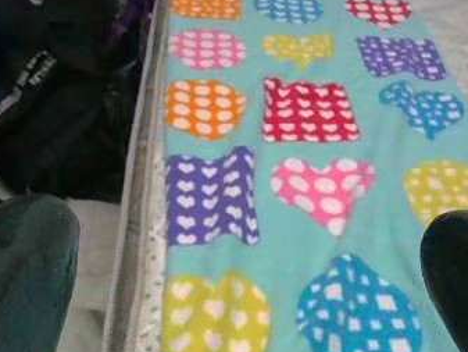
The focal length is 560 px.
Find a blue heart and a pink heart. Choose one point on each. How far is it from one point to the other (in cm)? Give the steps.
Blue heart: pixel (429, 110), depth ~ 81.4 cm
Pink heart: pixel (328, 191), depth ~ 66.1 cm
Offset across the image ~ 21.2 cm
Depth offset = 81.4 - 66.1 = 15.3 cm
Straight-line distance = sqrt(offset across the image**2 + depth offset**2) = sqrt(21.2**2 + 15.3**2) = 26.1 cm
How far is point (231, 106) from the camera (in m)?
0.78
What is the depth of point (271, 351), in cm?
48.5
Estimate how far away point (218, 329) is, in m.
0.49
